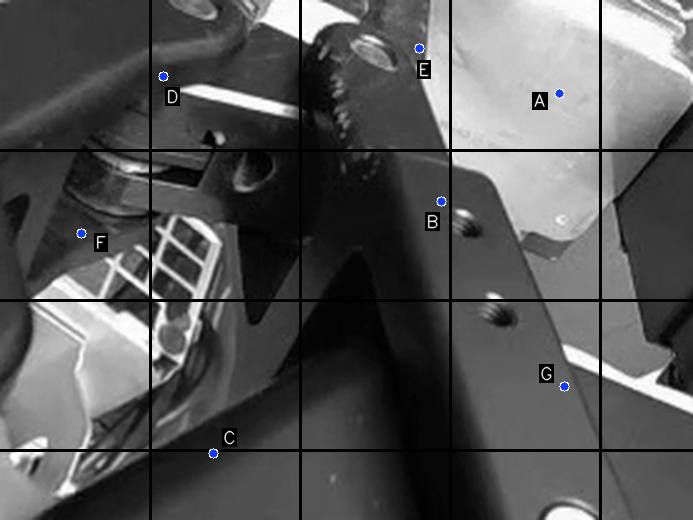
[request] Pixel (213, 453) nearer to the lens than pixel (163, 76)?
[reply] yes
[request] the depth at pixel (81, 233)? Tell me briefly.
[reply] Estimated at 11.1 cm.
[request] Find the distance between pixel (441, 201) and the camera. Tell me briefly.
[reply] 8.9 cm.
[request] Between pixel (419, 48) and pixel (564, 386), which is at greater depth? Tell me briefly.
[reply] Probably pixel (419, 48).
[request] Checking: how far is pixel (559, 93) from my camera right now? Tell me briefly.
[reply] About 13.9 cm from the camera.
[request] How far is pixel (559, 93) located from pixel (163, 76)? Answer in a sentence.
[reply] The distance is about 6.2 cm.
